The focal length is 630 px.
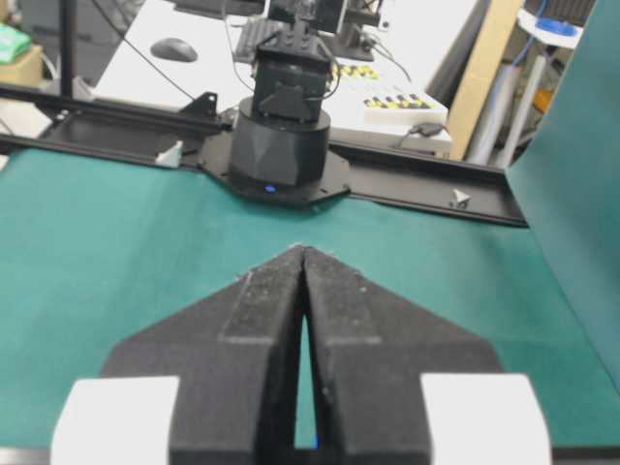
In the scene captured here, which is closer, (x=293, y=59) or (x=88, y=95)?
(x=293, y=59)

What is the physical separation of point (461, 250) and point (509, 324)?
133mm

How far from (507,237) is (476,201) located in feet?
0.297

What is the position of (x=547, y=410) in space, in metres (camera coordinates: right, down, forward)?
(0.211, 0.148, 0.550)

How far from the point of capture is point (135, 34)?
1240mm

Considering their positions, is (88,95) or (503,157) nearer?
(88,95)

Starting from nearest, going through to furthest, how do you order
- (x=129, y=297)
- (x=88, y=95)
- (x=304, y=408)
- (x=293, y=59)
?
(x=304, y=408), (x=129, y=297), (x=293, y=59), (x=88, y=95)

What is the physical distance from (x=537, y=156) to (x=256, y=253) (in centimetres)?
37.0

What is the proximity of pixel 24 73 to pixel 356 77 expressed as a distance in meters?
1.664

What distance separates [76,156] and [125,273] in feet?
0.805

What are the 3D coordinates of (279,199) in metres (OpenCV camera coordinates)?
(-0.031, -0.050, 0.743)

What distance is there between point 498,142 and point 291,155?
2.210 meters

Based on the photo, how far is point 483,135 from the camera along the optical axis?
261.3cm

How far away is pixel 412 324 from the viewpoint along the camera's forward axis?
0.090 m

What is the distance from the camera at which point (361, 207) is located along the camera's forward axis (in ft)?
2.618

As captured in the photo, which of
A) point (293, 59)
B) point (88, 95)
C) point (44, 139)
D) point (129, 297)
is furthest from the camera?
point (88, 95)

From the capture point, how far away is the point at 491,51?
2.461 m

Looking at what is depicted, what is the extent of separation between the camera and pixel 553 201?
0.720 metres

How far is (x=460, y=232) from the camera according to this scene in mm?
792

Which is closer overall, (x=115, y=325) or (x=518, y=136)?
(x=115, y=325)

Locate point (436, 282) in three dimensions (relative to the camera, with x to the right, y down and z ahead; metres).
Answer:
(0.142, 0.045, 0.686)

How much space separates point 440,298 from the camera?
26.01 inches

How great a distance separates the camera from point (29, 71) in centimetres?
241.5
